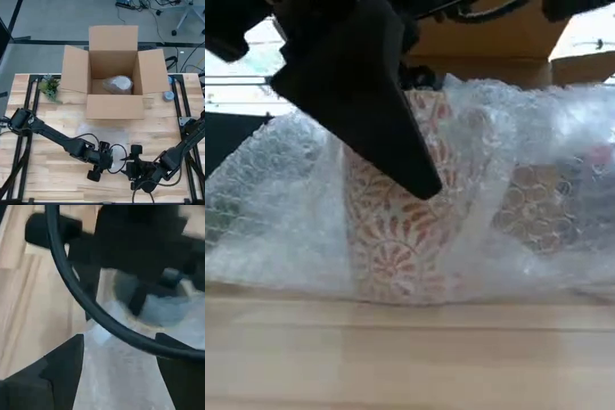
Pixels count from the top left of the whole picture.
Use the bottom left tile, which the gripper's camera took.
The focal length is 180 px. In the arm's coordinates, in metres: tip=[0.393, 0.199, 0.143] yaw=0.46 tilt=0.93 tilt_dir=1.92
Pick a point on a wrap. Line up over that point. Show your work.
Wrap: at (117, 370)
Going straight down, the gripper lands at: (92, 385)
Gap right in the picture: about 0.034 m
Gap up in the picture: about 0.020 m
Picture right, in the arm's axes = (cos(yaw), sin(yaw)) = (cos(0.46), sin(0.46)) = (0.896, 0.444)
Picture up, in the arm's axes = (-sin(yaw), cos(yaw)) = (-0.444, 0.896)
Move = gap right * picture right + gap up * picture up = 0.034 * (0.896, 0.444) + 0.020 * (-0.444, 0.896) = (0.022, 0.033) m
New position = tip + move = (0.393, 0.199) + (0.022, 0.033) = (0.415, 0.232) m
Length of the move = sqrt(0.022^2 + 0.033^2) = 0.040 m
Lined up before moving (within 0.02 m)? 0.040 >= 0.02, so no
